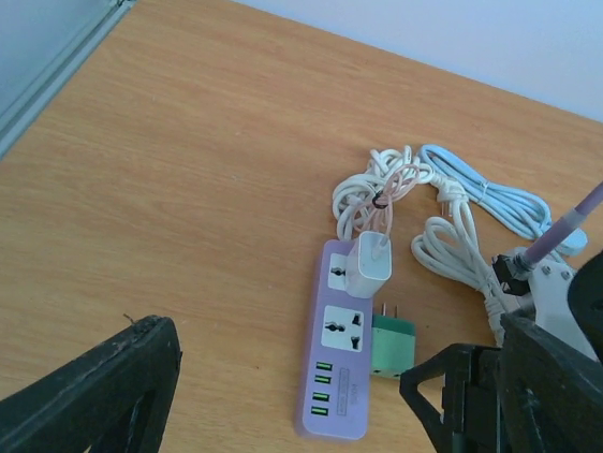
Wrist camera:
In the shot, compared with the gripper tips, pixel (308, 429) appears lower.
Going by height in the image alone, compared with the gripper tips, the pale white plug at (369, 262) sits higher.
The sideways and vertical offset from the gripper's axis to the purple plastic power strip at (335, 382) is 0.1in left and 7.6in down.
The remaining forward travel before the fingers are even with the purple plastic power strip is 5.9in.
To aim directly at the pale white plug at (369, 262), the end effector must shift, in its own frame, down.
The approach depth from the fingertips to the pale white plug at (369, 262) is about 8.0in.
